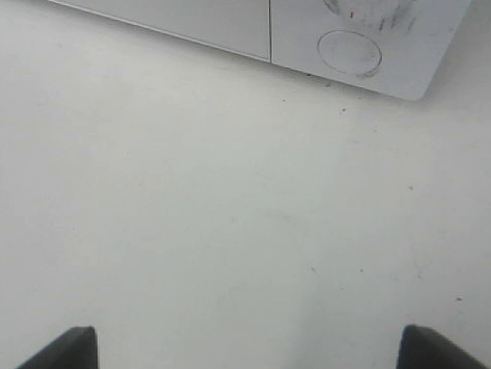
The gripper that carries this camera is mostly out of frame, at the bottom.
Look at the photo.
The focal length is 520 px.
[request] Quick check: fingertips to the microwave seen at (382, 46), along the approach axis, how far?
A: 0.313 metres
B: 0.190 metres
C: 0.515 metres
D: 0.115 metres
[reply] B
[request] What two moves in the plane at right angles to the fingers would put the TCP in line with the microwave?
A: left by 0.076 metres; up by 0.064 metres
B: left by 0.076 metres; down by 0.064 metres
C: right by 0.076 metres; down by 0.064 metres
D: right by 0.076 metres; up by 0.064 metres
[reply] D
